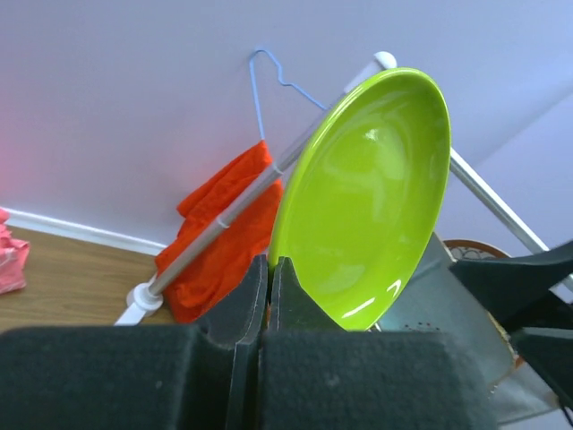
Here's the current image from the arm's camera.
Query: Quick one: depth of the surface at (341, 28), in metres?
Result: Approximately 0.54 m.
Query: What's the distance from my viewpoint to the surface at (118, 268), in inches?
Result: Approximately 26 in.
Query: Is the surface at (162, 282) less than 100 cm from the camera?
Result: Yep.
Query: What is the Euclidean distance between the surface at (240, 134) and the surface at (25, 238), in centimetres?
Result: Approximately 40 cm.
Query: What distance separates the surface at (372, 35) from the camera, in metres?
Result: Approximately 0.56 m.
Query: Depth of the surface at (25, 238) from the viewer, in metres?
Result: Approximately 0.58 m.
